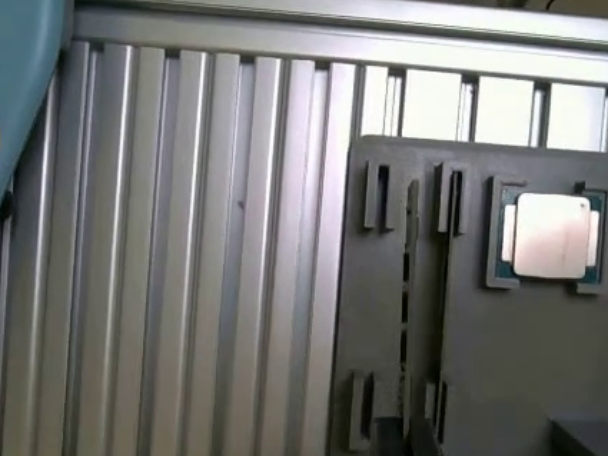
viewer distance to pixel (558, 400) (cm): 28.2
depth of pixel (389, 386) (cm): 28.9
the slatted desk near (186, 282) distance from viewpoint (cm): 30.7
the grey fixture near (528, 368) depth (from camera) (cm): 28.4
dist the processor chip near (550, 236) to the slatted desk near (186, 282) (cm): 19.1
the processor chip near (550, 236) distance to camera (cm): 27.4
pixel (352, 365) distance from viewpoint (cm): 29.3
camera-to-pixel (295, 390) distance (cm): 30.1
